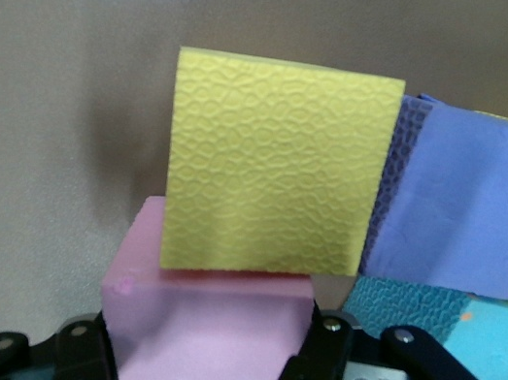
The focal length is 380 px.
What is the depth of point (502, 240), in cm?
11.9
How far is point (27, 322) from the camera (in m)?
0.174
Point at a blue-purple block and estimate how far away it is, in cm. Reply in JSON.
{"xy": [462, 205], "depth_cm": 11.2}
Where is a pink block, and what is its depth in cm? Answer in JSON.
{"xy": [208, 328], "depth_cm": 10.5}
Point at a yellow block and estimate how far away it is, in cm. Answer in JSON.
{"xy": [281, 176], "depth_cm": 9.6}
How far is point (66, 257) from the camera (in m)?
0.167
